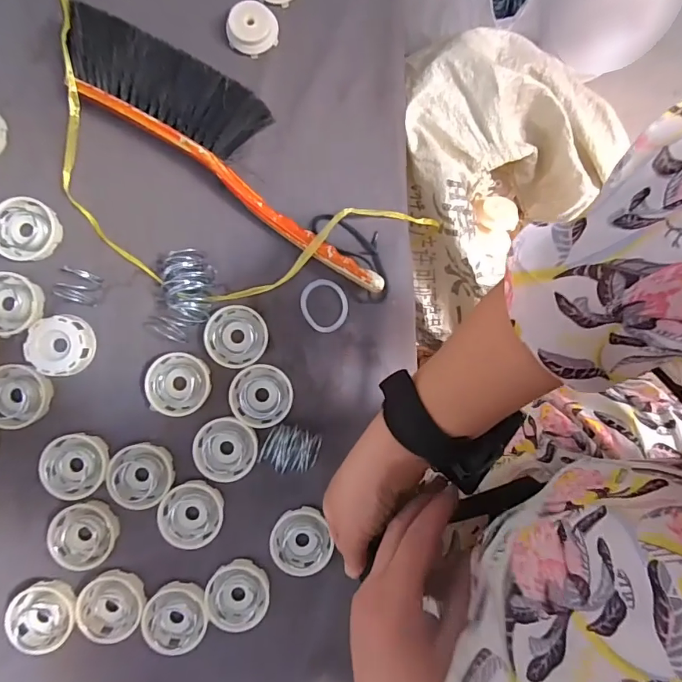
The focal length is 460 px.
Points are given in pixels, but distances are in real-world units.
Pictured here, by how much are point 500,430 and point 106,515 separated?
393mm

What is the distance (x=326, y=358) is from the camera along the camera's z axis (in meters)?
0.485

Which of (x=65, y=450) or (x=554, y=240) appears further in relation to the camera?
(x=65, y=450)

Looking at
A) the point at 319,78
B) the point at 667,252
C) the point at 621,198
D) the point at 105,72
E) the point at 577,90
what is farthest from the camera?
the point at 577,90

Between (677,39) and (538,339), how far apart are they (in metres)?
1.144

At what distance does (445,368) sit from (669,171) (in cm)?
14.4

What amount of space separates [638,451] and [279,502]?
12.60 inches

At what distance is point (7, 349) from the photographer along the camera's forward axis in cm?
46.8

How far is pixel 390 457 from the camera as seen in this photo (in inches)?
11.03

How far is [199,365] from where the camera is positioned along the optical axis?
0.477 m

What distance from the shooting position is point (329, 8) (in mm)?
469

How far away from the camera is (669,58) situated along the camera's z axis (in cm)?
94.7

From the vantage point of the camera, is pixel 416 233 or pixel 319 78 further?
pixel 416 233

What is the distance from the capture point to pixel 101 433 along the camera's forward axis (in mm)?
475

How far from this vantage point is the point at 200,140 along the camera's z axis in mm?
438

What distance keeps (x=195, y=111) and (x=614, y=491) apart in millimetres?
447

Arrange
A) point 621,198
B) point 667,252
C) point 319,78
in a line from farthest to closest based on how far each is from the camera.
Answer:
point 319,78, point 621,198, point 667,252

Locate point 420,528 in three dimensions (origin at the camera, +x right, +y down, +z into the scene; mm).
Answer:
(46, 107, 271)

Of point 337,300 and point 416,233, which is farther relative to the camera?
point 416,233

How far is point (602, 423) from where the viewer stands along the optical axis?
0.347m

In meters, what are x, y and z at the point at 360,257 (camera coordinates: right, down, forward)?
(0.020, -0.087, 0.471)

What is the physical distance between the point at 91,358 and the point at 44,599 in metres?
0.237

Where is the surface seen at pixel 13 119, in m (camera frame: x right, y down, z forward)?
(-0.339, -0.230, 0.471)
